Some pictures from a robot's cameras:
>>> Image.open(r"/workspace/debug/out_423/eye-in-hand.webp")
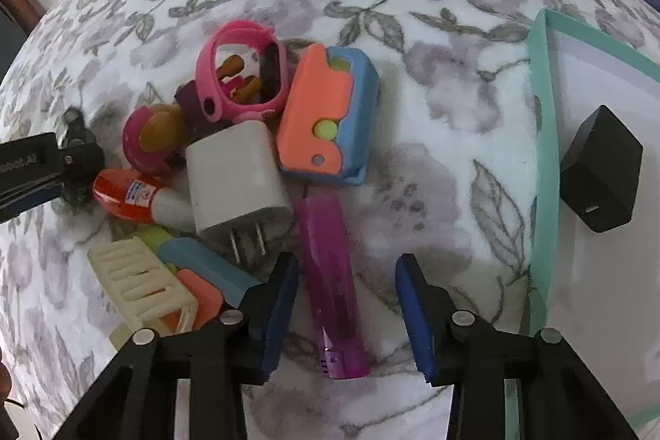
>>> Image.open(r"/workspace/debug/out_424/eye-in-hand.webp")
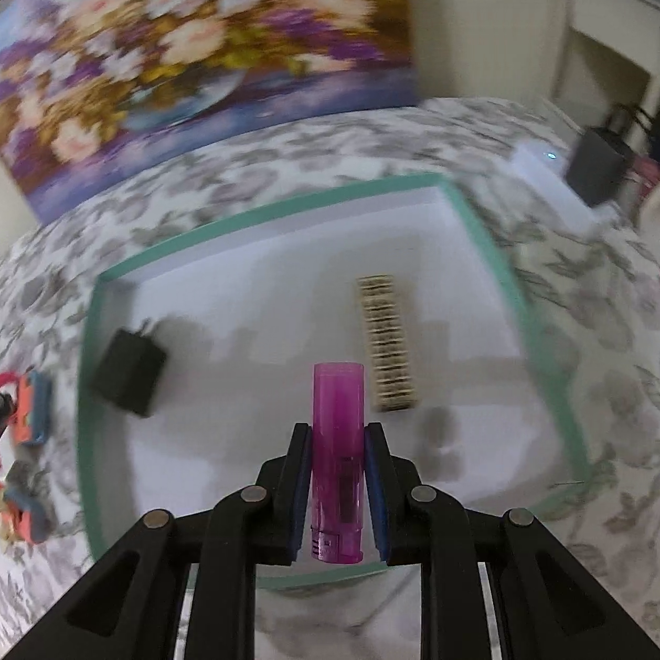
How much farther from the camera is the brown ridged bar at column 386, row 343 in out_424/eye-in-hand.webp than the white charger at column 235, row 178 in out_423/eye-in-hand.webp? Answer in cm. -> 5.7 centimetres.
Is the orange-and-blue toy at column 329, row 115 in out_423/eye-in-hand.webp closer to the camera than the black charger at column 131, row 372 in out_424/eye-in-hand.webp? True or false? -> True.
